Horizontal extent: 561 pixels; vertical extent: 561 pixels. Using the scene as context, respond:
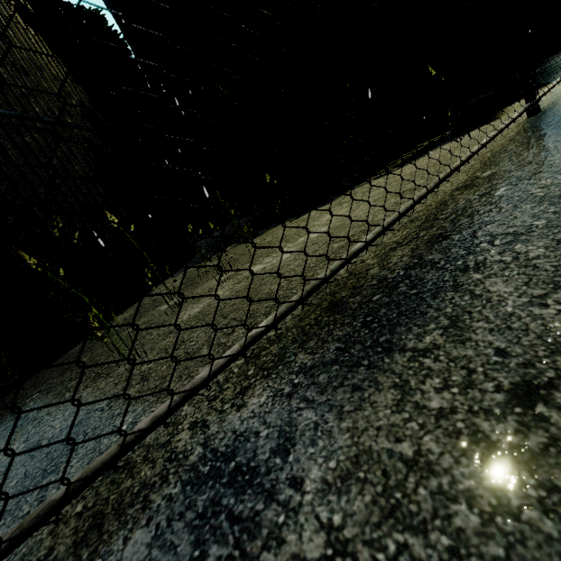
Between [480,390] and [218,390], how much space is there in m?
0.75

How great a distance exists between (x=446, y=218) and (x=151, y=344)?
6.12 ft

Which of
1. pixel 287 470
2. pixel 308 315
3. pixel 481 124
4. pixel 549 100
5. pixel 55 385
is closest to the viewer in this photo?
pixel 287 470

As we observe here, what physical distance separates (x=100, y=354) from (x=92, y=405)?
3.54 feet

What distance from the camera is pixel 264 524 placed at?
52cm

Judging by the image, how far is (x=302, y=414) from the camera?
701 millimetres

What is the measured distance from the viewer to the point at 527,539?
1.23ft

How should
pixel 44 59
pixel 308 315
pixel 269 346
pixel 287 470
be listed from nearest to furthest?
1. pixel 287 470
2. pixel 269 346
3. pixel 308 315
4. pixel 44 59

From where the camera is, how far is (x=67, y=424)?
1.38 meters

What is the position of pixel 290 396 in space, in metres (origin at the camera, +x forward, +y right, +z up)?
(0.78, 0.03, -0.31)

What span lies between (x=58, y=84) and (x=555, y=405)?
23.4 ft

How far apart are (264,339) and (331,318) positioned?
0.95 ft

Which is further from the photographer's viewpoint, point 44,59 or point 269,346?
point 44,59

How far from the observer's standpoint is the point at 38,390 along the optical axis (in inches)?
90.4

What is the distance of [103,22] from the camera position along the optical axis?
1820 cm

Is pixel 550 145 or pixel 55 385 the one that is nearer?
pixel 550 145

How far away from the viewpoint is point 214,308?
76.2 inches

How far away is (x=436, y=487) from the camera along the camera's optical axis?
463 mm

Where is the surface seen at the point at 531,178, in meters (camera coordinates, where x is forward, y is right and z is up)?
(1.32, 1.14, 0.46)

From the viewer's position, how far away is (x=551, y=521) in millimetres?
380

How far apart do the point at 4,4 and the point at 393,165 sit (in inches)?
259

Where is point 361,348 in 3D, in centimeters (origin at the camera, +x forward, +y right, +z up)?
(82, 23, -19)

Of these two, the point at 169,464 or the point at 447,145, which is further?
the point at 447,145
